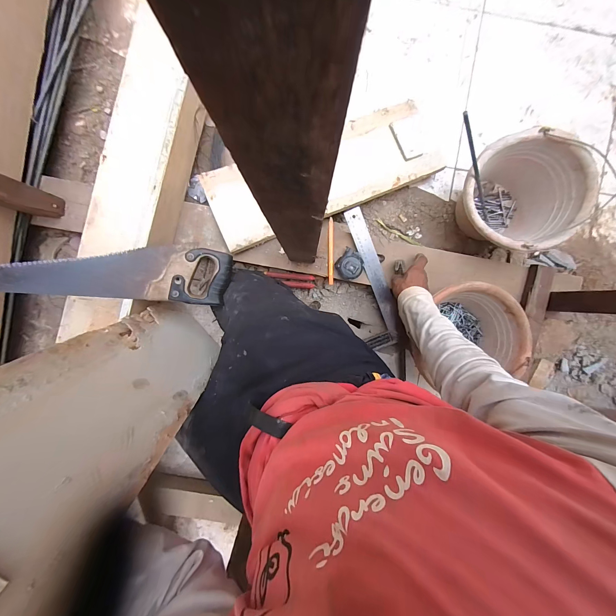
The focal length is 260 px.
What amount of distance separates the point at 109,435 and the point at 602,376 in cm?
116.8

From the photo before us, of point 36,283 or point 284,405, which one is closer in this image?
point 284,405

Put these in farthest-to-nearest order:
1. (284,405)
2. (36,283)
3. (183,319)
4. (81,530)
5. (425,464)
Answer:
(183,319), (36,283), (284,405), (81,530), (425,464)

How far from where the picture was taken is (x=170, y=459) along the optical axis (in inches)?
28.50

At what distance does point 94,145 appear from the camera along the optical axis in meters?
0.692

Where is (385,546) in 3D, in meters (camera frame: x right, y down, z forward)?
(0.050, 0.154, 0.171)

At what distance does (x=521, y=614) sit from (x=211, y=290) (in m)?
0.549

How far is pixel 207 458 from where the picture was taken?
491mm

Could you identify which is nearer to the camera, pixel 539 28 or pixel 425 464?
pixel 425 464

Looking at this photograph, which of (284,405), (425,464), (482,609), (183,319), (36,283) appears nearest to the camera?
(482,609)

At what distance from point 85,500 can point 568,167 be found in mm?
967

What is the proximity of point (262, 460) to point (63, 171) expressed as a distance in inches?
33.47

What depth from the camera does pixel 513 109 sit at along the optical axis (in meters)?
0.695

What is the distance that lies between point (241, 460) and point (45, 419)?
246 mm

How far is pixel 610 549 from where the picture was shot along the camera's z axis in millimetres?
124

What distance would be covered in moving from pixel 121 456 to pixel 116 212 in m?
0.570

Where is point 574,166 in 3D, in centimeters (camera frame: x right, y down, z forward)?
(56.3, -29.8, 55.9)

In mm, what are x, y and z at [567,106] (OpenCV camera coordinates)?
(685, -533, 699)

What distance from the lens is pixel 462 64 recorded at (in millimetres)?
691

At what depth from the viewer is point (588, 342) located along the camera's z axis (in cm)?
74.9

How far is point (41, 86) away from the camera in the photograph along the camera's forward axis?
22.69 inches

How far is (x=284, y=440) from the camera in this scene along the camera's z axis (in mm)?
343
